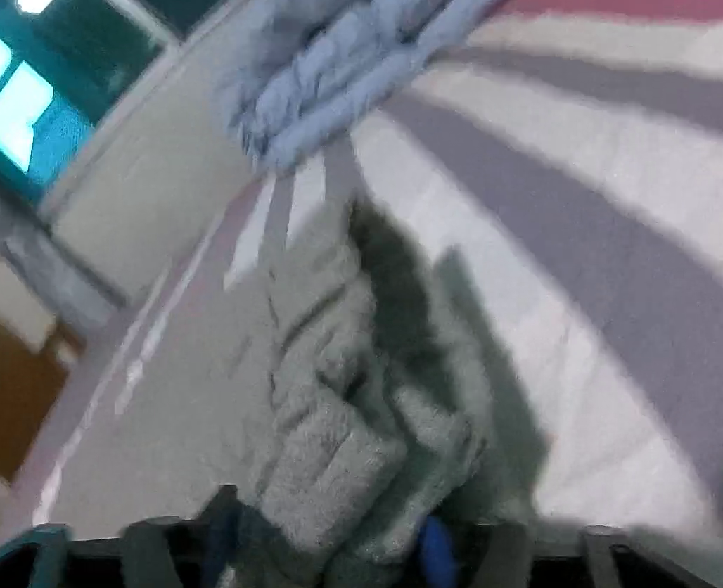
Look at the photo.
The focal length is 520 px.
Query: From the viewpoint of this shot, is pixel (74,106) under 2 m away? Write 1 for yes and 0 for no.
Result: 1
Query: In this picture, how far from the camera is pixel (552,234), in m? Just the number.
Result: 0.21
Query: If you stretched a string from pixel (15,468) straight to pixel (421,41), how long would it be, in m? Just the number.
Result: 2.42
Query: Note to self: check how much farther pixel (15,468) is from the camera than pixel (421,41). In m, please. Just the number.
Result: 1.26
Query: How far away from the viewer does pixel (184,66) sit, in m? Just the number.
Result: 1.53
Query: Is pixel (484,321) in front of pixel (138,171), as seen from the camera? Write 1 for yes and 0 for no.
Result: 1
